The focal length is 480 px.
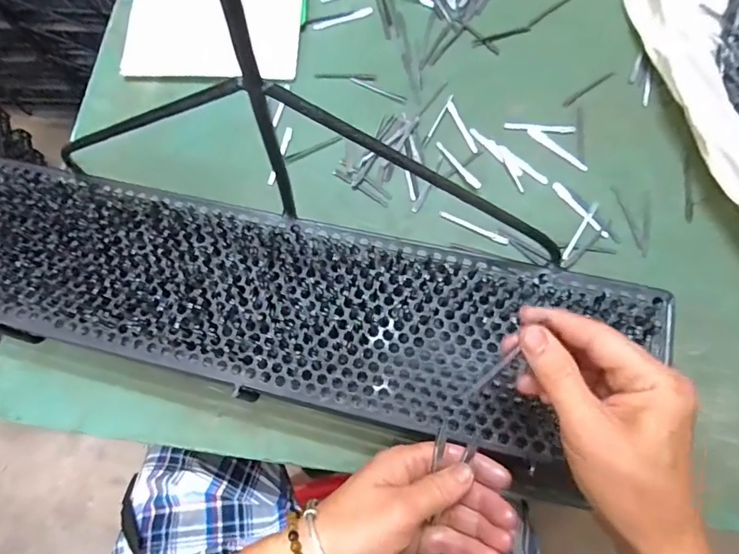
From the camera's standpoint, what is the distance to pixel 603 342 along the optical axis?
0.268 m

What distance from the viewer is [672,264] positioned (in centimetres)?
46.2

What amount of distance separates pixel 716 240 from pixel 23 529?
1.257 m

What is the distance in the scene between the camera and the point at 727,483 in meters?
0.416

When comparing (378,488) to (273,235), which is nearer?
(378,488)

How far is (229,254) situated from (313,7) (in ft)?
1.119

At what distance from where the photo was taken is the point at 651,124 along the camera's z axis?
50.2 centimetres

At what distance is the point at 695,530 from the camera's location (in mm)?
239

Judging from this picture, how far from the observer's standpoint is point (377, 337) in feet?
1.200

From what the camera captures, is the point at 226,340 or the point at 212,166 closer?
the point at 226,340

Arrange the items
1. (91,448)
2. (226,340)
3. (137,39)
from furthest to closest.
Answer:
(91,448), (137,39), (226,340)

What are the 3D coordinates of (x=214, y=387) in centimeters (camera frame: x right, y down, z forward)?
(-13.8, 9.8, 41.6)

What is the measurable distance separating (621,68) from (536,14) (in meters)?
0.109

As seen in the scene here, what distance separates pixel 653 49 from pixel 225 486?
1.989ft

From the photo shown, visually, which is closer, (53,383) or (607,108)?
(53,383)

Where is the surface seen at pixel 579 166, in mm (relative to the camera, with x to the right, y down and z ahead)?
(205, -108, 489)

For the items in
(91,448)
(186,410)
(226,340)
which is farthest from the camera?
(91,448)

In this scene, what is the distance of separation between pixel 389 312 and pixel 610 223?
24.4cm

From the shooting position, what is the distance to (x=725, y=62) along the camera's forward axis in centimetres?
48.5

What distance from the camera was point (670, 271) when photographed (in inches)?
18.15

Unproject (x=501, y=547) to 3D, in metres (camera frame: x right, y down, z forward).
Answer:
(0.079, 0.163, 0.296)

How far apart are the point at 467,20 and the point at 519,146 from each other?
0.558ft

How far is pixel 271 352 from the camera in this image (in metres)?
0.363
